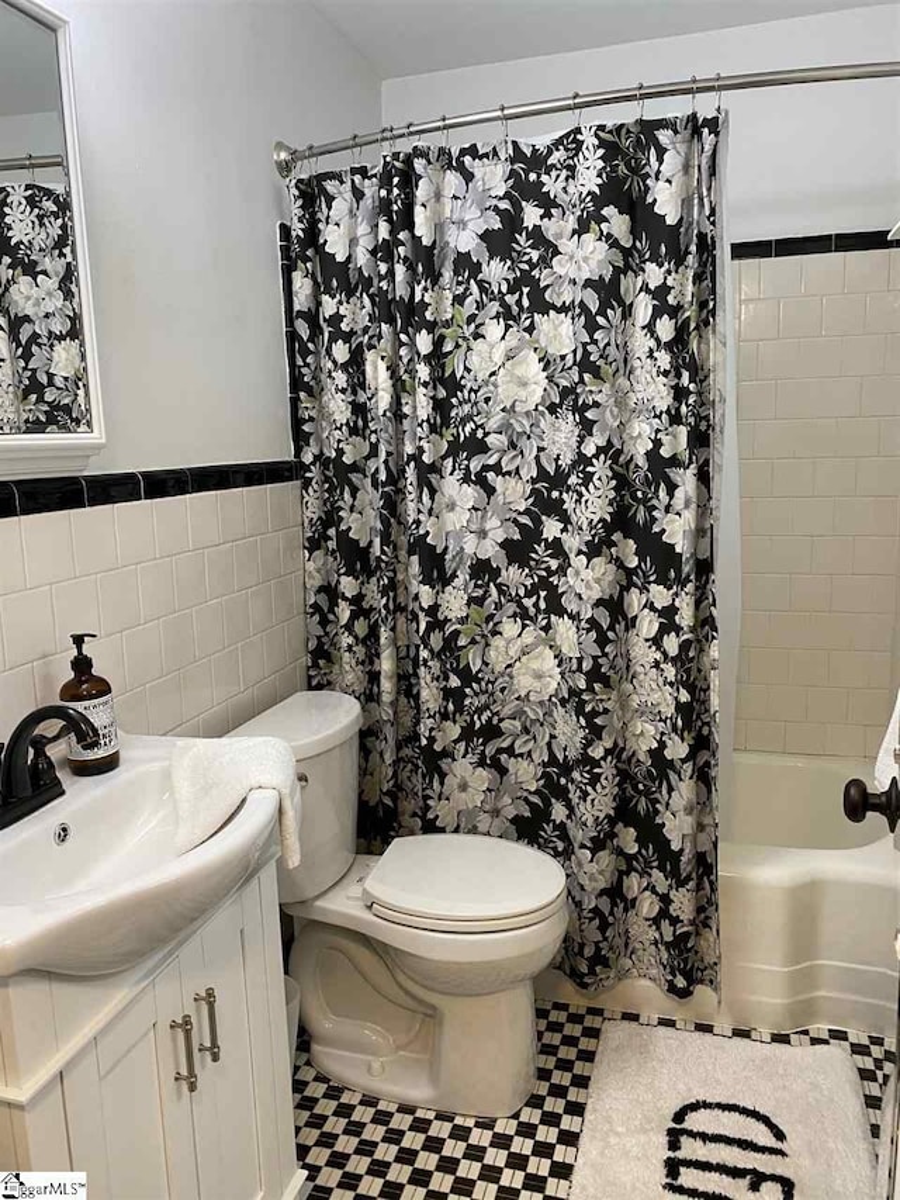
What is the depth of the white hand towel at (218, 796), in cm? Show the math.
Edge pixels: (287, 743), (287, 867)
Actual size ≈ 19.6 cm
Size in pixels = 867 - 743 = 124 px
Focal length ≈ 960 px
Distance from the camera = focal length * actual size / size in pixels = 960 * 19.6 / 124 = 151.7 cm
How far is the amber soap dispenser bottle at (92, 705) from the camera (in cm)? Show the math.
Edge pixels: (77, 633), (97, 775)
Actual size ≈ 23.6 cm
Size in pixels = sqrt((97 - 77)^2 + (775 - 633)^2) = 143 px
Distance from the camera = focal length * actual size / size in pixels = 960 * 23.6 / 143 = 158.4 cm
